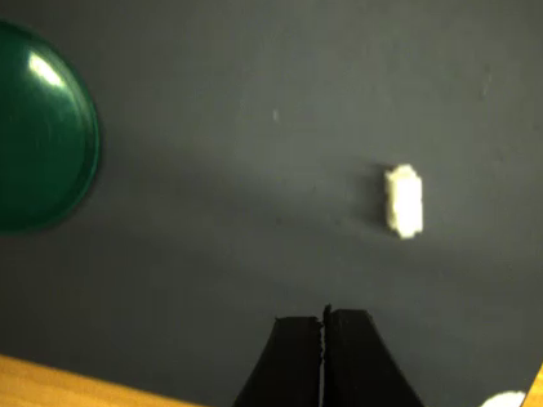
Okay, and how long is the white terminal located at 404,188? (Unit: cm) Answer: 2.6 cm
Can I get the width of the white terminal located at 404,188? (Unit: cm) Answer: 1.1 cm
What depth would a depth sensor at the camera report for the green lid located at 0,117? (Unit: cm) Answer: 26.1 cm
